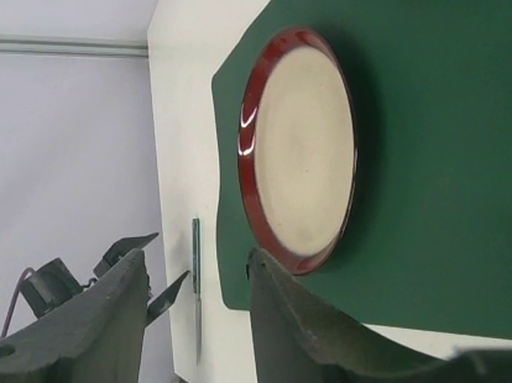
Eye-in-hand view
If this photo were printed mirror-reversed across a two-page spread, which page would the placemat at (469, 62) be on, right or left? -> Left.
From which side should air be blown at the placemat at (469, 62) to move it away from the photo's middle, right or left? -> Left.
